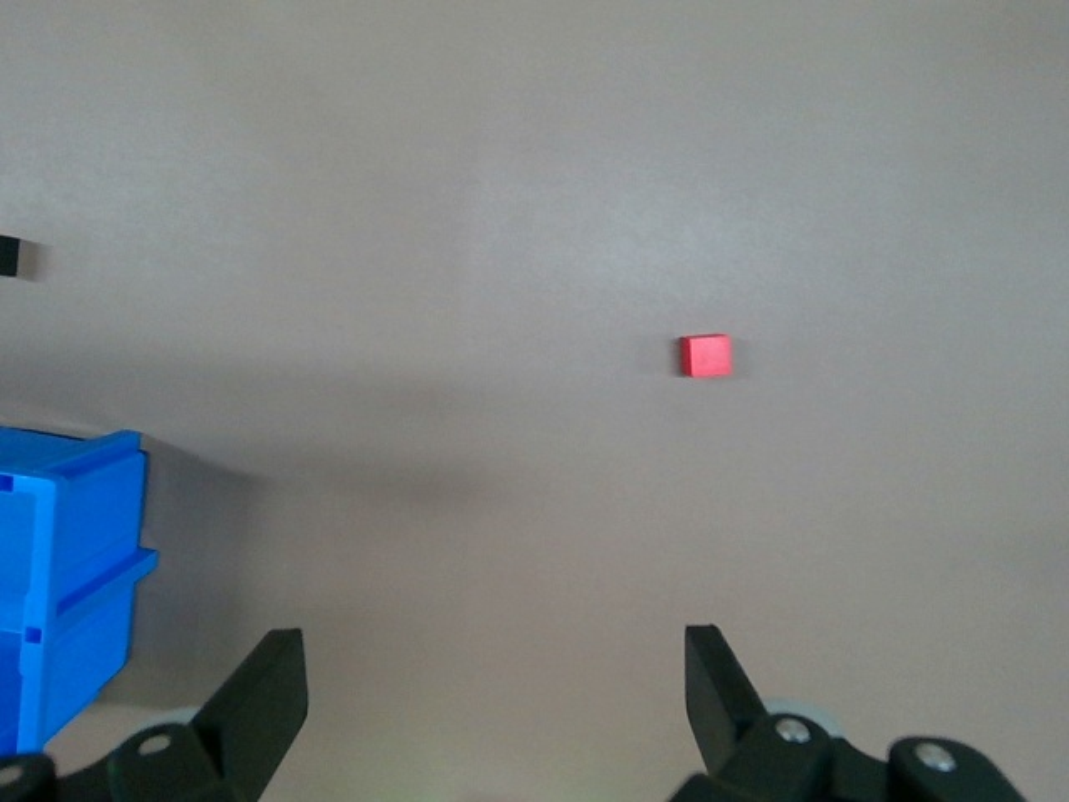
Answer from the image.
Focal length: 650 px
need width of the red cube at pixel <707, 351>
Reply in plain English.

About 4.2 cm.

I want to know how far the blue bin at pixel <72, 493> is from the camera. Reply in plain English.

About 49.7 cm.

